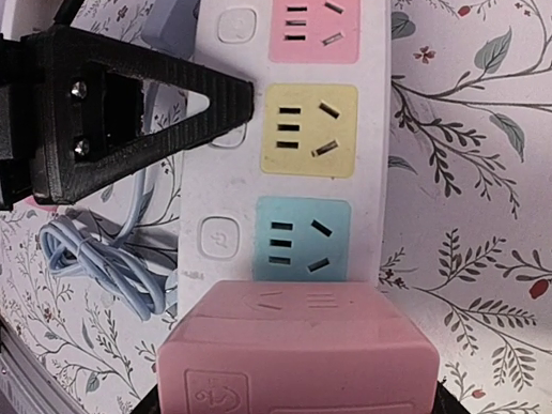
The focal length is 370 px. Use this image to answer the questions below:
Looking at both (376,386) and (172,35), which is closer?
(376,386)

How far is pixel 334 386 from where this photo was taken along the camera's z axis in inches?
2.55

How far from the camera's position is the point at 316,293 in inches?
4.40

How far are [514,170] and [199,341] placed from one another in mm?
160

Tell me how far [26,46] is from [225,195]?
3.82 inches

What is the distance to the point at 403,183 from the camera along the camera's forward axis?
0.175m

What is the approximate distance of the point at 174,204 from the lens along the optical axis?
24.2cm

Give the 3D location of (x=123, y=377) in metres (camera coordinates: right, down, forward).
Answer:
(-0.124, 0.137, 0.256)

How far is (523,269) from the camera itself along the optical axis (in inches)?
5.68

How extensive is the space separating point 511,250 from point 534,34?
11.7 cm

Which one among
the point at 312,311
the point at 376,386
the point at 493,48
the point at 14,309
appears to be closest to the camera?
the point at 376,386

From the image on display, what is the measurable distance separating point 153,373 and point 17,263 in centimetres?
25.2

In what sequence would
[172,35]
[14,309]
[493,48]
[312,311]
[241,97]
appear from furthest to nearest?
[14,309], [172,35], [493,48], [241,97], [312,311]

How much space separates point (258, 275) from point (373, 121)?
70 millimetres

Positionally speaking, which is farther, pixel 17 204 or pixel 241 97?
pixel 17 204

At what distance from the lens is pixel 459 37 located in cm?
16.6

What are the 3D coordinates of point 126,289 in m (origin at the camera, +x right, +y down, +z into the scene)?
(-0.088, 0.049, 0.200)

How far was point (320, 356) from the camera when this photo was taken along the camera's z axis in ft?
0.214

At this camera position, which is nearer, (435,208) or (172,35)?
(435,208)

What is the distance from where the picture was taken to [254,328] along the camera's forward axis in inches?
3.03

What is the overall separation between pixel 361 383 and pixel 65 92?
124mm

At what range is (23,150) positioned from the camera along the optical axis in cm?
10.5

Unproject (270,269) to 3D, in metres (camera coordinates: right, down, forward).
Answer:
(-0.002, 0.023, 0.132)
